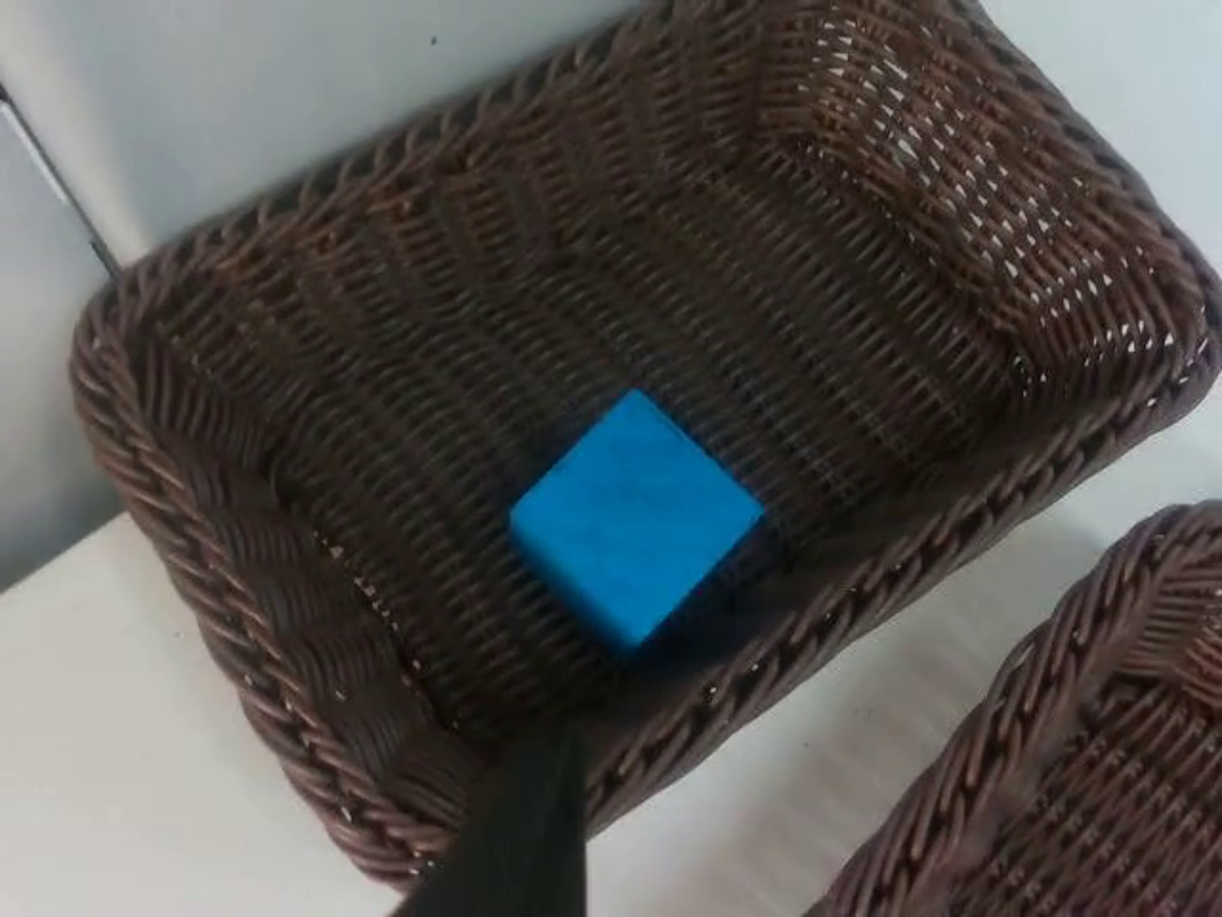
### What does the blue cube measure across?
0.052 m.

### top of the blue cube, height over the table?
0.068 m.

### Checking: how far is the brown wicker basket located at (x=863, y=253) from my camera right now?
0.389 m.

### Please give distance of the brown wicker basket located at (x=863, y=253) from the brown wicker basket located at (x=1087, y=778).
0.177 m.

